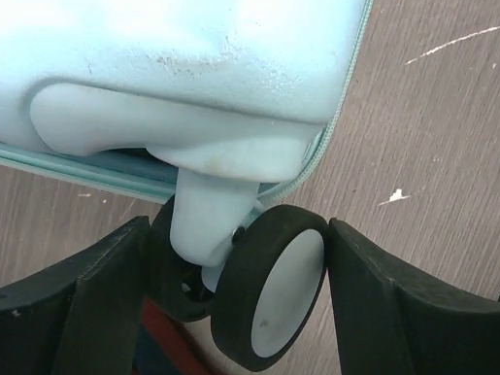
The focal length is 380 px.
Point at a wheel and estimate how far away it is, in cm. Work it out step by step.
Location: (272, 278)
Opposite edges: (238, 363), (300, 208)
Size in pixels = sqrt((300 - 238)^2 + (363 - 208)^2) = 167 px
Actual size ≈ 5.4 cm
Depth = focal length * actual size / size in pixels = 380 * 5.4 / 167 = 12.3 cm
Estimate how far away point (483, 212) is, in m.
0.281
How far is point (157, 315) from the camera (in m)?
0.290
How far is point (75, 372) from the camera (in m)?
0.080
